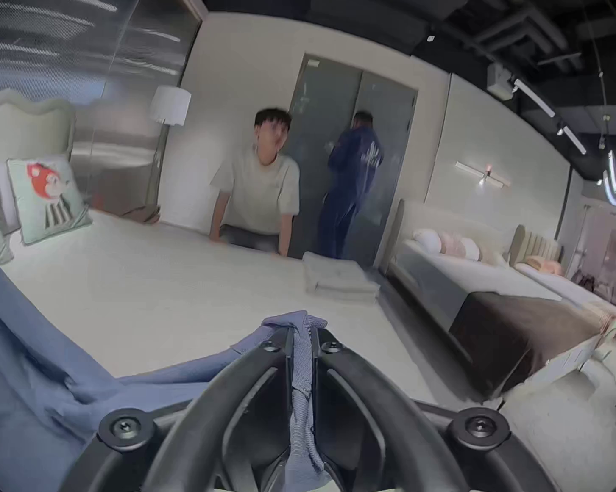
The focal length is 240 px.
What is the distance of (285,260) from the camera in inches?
46.58

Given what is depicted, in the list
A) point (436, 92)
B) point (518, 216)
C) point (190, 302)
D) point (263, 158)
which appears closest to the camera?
point (190, 302)

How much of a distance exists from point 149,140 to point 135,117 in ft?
1.18

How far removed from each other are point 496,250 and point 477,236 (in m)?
0.36

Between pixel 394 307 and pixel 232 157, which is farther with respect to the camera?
pixel 394 307

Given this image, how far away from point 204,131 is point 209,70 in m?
0.76

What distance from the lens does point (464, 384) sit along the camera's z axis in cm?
115.4

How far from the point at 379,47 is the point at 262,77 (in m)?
1.47

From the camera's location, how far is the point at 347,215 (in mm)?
2148

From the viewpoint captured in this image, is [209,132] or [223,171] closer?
[223,171]

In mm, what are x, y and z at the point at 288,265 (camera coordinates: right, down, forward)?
(-89, 93, 1122)

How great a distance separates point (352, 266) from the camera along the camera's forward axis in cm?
118.4

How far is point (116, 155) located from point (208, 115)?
3.653 ft

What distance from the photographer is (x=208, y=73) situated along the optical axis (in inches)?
82.98

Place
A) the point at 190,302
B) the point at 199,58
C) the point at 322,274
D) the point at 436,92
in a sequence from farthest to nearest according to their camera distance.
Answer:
the point at 436,92, the point at 199,58, the point at 322,274, the point at 190,302

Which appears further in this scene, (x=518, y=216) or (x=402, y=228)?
(x=518, y=216)

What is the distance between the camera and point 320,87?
7.482ft

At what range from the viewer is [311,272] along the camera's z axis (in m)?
0.99

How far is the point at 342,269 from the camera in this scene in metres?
1.11

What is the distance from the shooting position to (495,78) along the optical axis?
6.873 feet

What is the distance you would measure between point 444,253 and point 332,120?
6.184 ft

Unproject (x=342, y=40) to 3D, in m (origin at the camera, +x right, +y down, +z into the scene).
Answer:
(0.402, -2.366, 2.092)

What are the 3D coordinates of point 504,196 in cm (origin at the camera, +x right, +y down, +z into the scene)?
(297.3, -68.6, 280.1)
